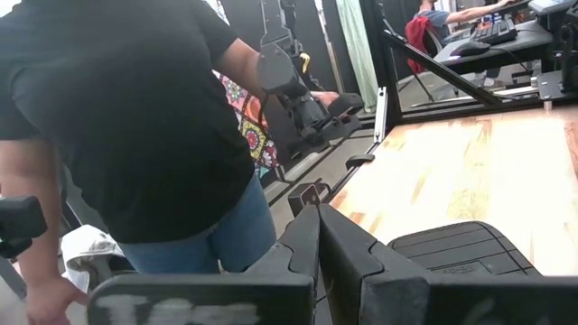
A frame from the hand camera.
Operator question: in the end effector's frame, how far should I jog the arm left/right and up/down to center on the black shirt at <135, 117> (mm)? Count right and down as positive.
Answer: [-253, 37]
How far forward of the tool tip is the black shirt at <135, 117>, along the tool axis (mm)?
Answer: 357
